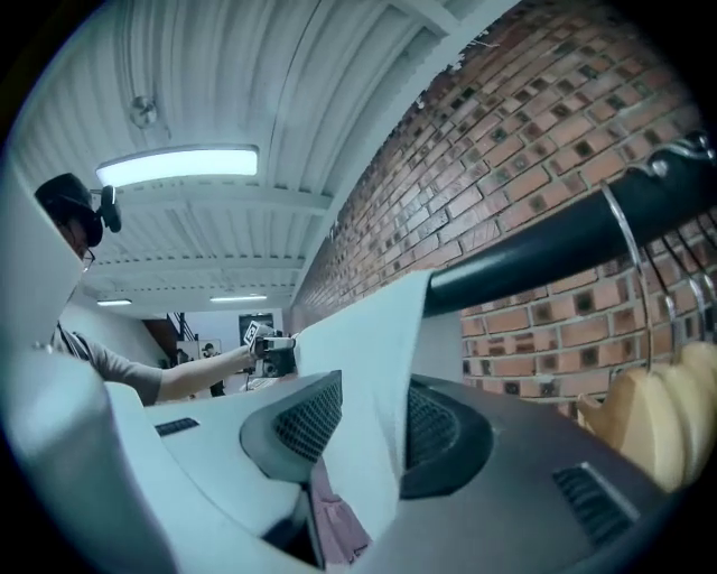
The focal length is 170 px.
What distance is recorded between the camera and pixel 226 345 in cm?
493.6

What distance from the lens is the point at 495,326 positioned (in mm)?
379

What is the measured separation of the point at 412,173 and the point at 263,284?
13.118 ft

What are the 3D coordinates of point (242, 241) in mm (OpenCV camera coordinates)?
(-1674, -687, 2015)

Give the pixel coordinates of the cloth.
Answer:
[360,381]

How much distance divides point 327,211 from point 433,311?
1.716m

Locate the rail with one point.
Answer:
(560,242)

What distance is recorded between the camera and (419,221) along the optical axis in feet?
1.978

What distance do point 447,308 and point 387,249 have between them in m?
0.724

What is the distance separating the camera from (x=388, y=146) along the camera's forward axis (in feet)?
2.372

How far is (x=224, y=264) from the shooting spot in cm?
227.7

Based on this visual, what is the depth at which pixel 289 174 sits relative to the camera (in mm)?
1281

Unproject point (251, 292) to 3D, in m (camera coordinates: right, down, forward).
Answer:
(-2.652, 0.030, 3.605)

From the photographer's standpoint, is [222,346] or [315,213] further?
[222,346]

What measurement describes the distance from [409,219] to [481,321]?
0.468 metres

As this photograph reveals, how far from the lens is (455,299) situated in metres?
0.085

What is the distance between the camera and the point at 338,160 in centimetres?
125.4

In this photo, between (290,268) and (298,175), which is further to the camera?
(290,268)

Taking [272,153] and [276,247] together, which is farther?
[276,247]
